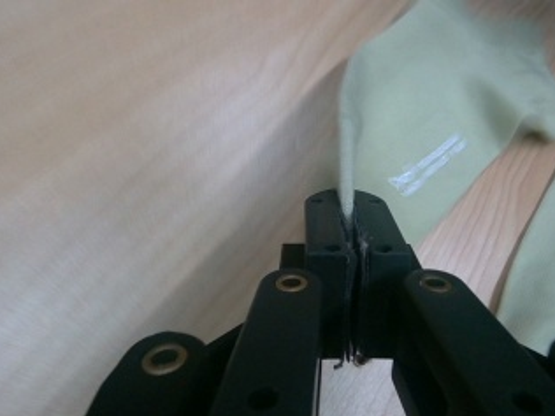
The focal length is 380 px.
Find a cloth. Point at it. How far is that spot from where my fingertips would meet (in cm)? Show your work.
Where the fingertips would meet: at (338, 236), depth ≈ 11.4 cm
Cloth: at (448, 88), depth ≈ 17.8 cm
Ahead = object depth - fingertip depth = 17.8 - 11.4 = 6.4 cm
Right of the fingertips ≈ 5.7 cm
Down from the fingertips ≈ -6.5 cm
Straight-line distance = √(ahead² + right² + down²) = √(6.4² + 5.7² + (-6.5)²) = 10.8 cm
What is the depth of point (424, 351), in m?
0.064
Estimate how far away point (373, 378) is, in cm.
12.4
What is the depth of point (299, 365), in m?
0.054
